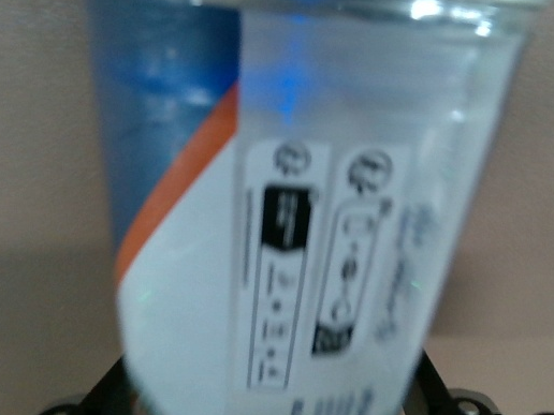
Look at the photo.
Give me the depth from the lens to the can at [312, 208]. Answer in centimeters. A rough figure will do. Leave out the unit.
8
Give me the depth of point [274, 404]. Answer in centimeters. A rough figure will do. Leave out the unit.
10
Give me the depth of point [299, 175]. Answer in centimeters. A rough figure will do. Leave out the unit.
8
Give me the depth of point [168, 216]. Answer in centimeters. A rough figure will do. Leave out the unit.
9
